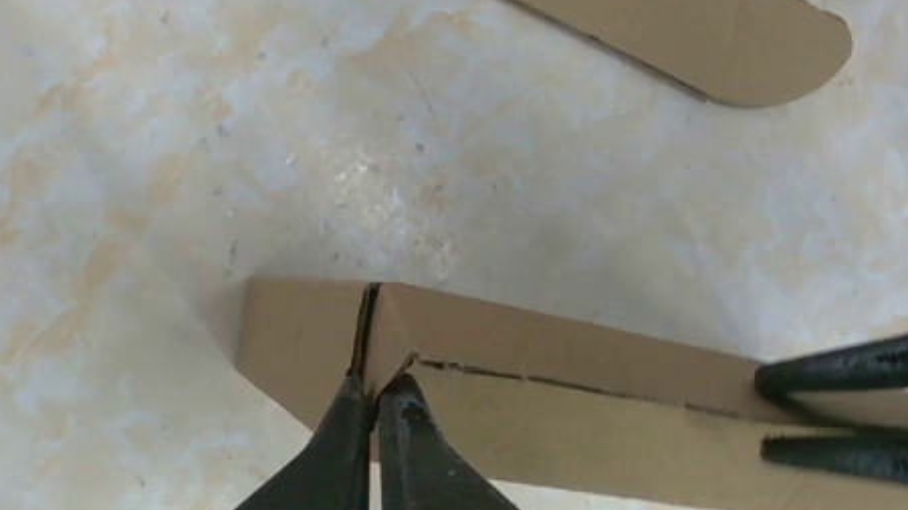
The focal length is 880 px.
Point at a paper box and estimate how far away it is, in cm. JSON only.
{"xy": [590, 408], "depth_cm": 15.1}
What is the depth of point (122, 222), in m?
0.27
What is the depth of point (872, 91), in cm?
36.2
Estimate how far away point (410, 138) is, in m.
0.30
